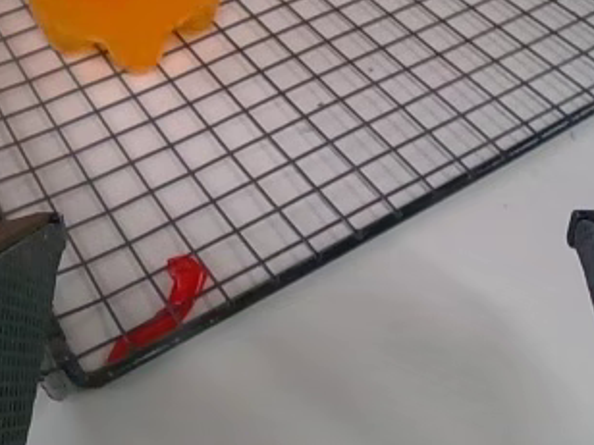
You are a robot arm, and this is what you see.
Query: How much distance separates the camera from pixel [452, 336], in centimetres? Use a full sentence.
Result: From the viewpoint of this photo, pixel [452, 336] is 18.2 cm away.
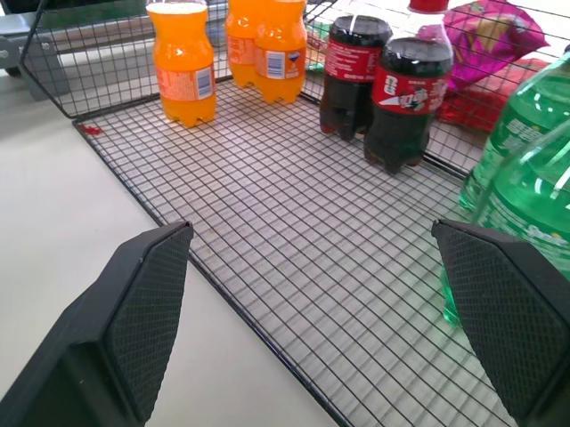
Query: How much distance separates the camera from pixel [438, 286], in centimetres? Use a full sentence.
Result: From the viewpoint of this photo, pixel [438, 286] is 25.4 cm away.
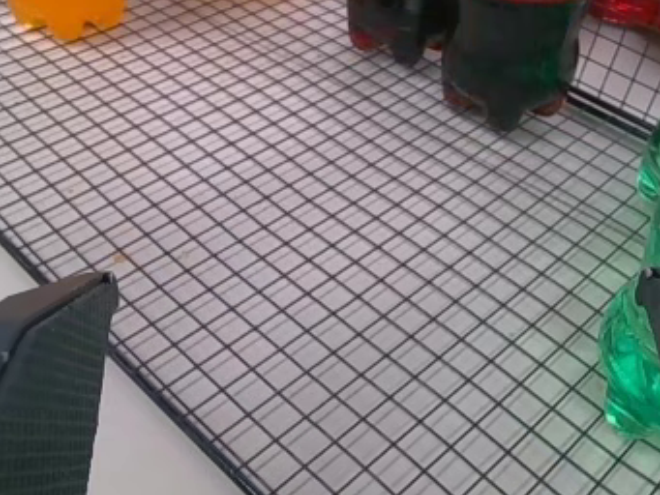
Query: How much distance separates the camera from pixel [120, 242], in centimetres? Use a full sentence.
Result: From the viewpoint of this photo, pixel [120, 242] is 29.5 cm away.
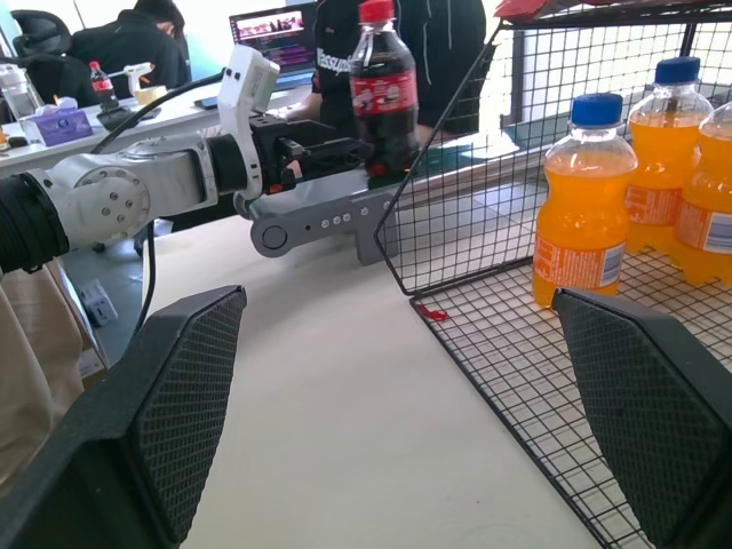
Query: How much distance separates the camera from pixel [350, 275], in centimetres? Use a full sentence.
Result: From the viewpoint of this photo, pixel [350, 275] is 44.7 cm away.
